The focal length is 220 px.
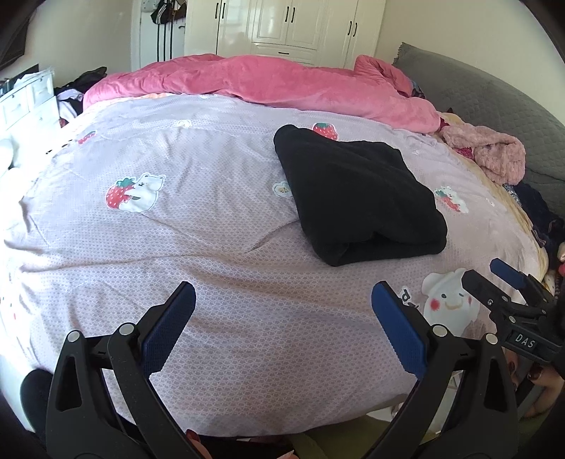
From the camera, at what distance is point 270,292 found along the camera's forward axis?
7.41 inches

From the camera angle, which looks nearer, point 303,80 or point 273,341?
point 273,341

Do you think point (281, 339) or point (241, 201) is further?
point (241, 201)

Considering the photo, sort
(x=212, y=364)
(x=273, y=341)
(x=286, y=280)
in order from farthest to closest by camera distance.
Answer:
(x=286, y=280) → (x=273, y=341) → (x=212, y=364)

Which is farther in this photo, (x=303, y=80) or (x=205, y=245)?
(x=303, y=80)

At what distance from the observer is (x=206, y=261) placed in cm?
19.4

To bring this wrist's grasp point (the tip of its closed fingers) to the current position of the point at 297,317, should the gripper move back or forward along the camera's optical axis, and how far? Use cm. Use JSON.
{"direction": "forward", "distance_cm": 3.9}

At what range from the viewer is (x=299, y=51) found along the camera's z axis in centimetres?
202.9

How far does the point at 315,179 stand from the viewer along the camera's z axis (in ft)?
0.79

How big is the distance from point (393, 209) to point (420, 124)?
0.66m

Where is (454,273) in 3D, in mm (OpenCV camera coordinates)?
(221, 62, 210)

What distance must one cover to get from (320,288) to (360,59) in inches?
53.82

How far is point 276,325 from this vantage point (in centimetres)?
16.7

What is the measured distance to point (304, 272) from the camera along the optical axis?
0.20 metres

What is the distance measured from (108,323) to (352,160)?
1.091ft

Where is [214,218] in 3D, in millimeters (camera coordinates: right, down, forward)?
(-80, -8, 247)

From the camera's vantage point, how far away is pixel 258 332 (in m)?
0.16

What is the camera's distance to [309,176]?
0.25m

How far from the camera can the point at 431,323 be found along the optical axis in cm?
17.8

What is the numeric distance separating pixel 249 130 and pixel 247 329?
14.78 inches

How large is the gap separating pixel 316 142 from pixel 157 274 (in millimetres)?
272

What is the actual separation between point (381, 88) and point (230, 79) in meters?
0.64

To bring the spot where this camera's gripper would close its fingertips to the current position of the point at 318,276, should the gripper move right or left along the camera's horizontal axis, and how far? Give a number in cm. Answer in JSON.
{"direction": "right", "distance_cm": 3.5}

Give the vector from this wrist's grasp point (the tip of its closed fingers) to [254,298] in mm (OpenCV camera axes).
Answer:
(-23, 27, 44)

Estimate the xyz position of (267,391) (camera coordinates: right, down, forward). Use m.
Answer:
(-0.011, 0.127, 0.131)

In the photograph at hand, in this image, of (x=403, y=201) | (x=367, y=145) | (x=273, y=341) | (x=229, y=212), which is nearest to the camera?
(x=273, y=341)

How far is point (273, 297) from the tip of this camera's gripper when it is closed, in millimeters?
53
